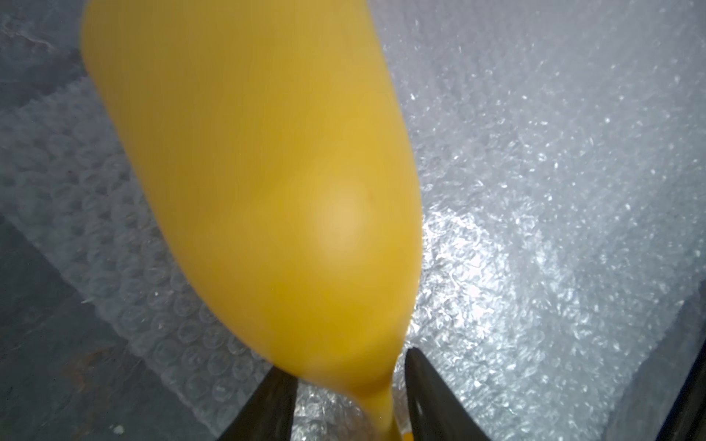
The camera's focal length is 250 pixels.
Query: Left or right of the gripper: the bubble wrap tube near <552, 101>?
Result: right
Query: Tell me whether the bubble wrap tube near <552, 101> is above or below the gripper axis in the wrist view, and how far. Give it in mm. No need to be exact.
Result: up: 81 millimeters
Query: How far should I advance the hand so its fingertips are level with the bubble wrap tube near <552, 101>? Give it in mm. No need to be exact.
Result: 117 millimeters
